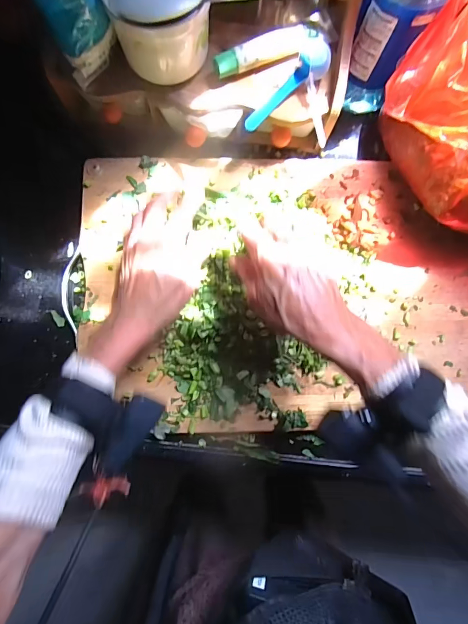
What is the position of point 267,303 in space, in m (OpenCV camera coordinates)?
(0.027, -0.006, 0.297)

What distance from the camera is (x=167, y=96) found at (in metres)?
0.411

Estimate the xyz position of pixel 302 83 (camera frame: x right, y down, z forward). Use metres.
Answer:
(0.074, -0.249, 0.408)

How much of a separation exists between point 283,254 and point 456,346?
0.236 metres

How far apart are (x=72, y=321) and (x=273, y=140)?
0.328m

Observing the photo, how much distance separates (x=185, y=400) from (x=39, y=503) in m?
0.182

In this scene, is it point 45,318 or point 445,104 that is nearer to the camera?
point 445,104

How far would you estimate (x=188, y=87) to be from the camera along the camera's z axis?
0.408 m

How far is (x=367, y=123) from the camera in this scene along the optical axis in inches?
19.42

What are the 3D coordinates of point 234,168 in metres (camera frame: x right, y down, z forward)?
(0.001, -0.177, 0.459)

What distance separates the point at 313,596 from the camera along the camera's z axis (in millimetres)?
297

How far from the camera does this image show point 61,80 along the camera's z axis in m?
0.416

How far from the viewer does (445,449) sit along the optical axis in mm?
245

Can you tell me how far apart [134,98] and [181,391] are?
13.37 inches

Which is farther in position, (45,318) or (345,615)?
(45,318)

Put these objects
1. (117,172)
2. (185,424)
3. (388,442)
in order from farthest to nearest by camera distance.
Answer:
(117,172)
(185,424)
(388,442)

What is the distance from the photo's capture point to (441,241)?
0.453 m

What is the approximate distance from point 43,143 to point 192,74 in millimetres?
281

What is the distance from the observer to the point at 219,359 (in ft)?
1.338

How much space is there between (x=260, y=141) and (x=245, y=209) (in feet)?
0.344

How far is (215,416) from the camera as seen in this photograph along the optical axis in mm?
413

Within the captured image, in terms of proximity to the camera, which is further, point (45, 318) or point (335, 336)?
point (45, 318)

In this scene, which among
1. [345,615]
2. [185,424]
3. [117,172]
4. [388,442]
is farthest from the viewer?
[117,172]
